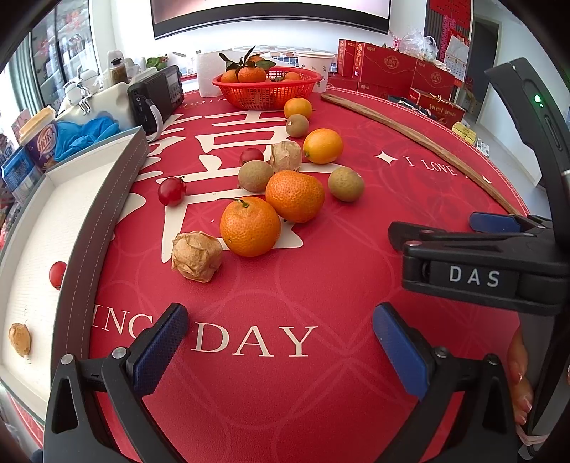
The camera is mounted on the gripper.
What distance separates the surface at (160, 405) from the camera? A rough figure will do. Tell me briefly. -> 8 cm.
Quick one: depth of the surface at (352, 233)? A rough figure will do. Tell me briefly. -> That's 14 cm.
How distant is the surface at (187, 284) from the surface at (284, 274)? A rough figure will do. Tell me briefly. -> 6 cm
How far is the surface at (106, 271) to the surface at (310, 72)? A rough figure will do. Tell me briefly. -> It comes to 40 cm.
Estimate the extra distance from the camera to the surface at (310, 72) compared with the surface at (187, 284). A rough figure will do. Tell me briefly. -> The gap is 16 cm.
How far back from the lens is the surface at (106, 271)? A rough figure will do. Tell me briefly. -> The camera is 13 cm from the surface at (106, 271).
Note to self: check how much farther the surface at (376, 131) is from the camera than the surface at (284, 274). A rough figure will do. Tell me briefly. -> The gap is 12 cm.
